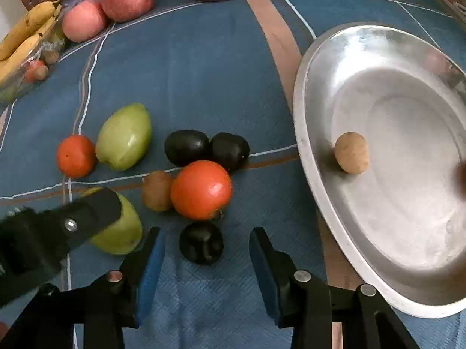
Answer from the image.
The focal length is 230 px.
What's the grasp width for the orange seen at (x=200, y=191)? Roughly is fine. Tell me briefly. Answer: It's about 4cm across.
For the metal plate seen at (x=346, y=84) and the orange seen at (x=200, y=191), whose distance to the camera is larger? Tell me briefly. Answer: The metal plate is the more distant one.
